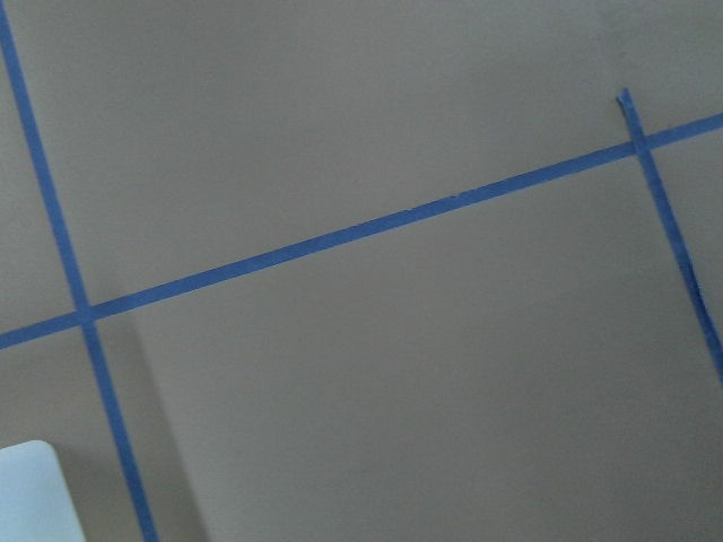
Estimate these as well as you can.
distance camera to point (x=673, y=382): 35 centimetres
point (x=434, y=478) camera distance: 35 centimetres
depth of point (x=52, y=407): 35 centimetres
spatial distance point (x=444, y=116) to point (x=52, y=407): 33 centimetres
